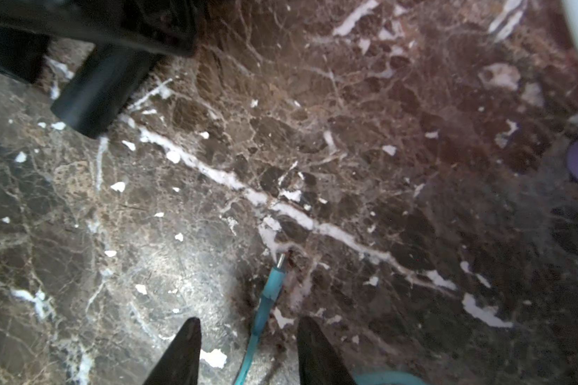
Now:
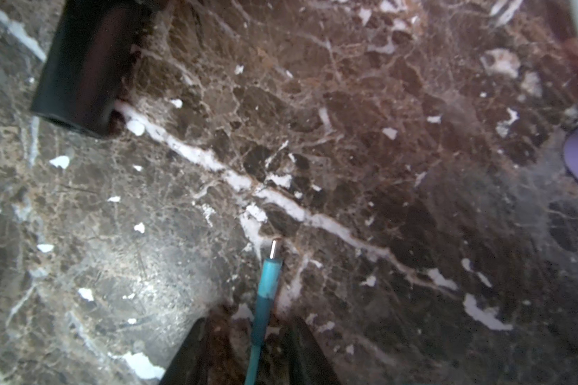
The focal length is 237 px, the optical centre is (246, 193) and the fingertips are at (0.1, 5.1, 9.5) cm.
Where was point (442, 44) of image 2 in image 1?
[439, 64]
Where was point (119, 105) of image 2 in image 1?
[160, 139]
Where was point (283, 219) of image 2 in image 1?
[294, 228]
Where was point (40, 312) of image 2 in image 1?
[109, 302]
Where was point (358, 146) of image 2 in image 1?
[360, 162]
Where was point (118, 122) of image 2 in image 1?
[160, 153]
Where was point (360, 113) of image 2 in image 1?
[361, 134]
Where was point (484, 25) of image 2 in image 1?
[481, 42]
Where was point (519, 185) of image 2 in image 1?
[519, 193]
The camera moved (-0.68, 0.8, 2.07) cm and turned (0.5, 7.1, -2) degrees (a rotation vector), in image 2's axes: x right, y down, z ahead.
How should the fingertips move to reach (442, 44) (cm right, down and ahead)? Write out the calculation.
Match in image 1: (439, 64)
Lens distortion: small
Without the rotation = (439, 64) rotated by (-0.5, -7.1, 2) degrees = (398, 83)
Parallax in x = 398 - 442 = -44 px
Pixels from centre = 398 - 246 = 152 px
Depth = (focal length * move right - pixels from centre * move ahead) / parallax = (237 * (-0.68) - 152 * 2.07) / (-44) = (-161.16 - 314.64) / (-44) = -475.8 / (-44) = 10.8 cm
Right of the camera ~ 9.0 cm
Down from the camera ~ -6.4 cm
Offset = (right, down, depth) - fingertips = (9.0, -6.4, 10.8) - (0.1, 5.1, 9.5) = (8.9, -11.5, 1.3) cm
If I closed now, would that point be between the fingertips? no
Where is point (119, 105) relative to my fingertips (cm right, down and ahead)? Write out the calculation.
Match in image 1: (160, 139)
Lens distortion: small
Without the rotation = (160, 139) rotated by (-0.5, -7.1, 2) degrees = (127, 135)
Parallax in y = 135 - 105 = 30 px
Pixels from centre = 135 - 193 = -58 px
Depth = (focal length * move down - pixels from centre * move ahead) / parallax = (237 * 0.8 - (-58) * 2.07) / 30 = (189.6 - (-120.06)) / 30 = 309.66 / 30 = 10.3 cm
Right of the camera ~ -5.6 cm
Down from the camera ~ -3.6 cm
Offset = (right, down, depth) - fingertips = (-5.6, -3.6, 10.3) - (0.1, 5.1, 9.5) = (-5.7, -8.7, 0.8) cm
If I closed now, would that point be between the fingertips? no
